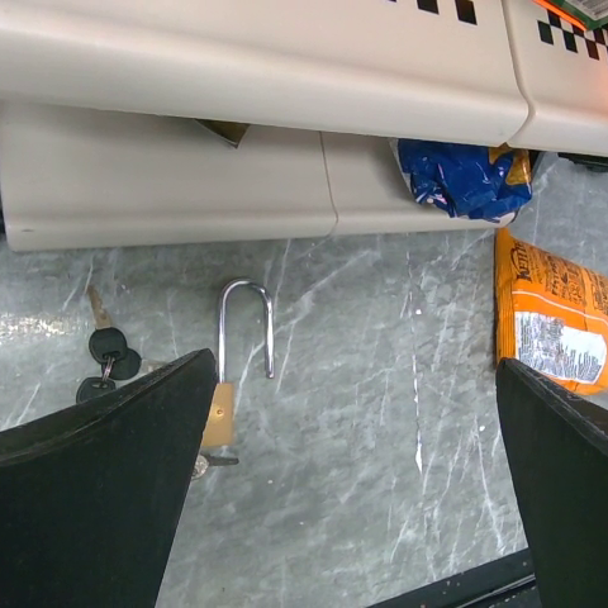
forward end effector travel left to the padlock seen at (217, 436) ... 7.2 cm
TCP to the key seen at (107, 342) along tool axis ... 10.7 cm
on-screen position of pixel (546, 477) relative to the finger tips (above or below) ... below
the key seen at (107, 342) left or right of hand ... left
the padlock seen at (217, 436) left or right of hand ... left
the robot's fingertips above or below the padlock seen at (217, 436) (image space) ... above
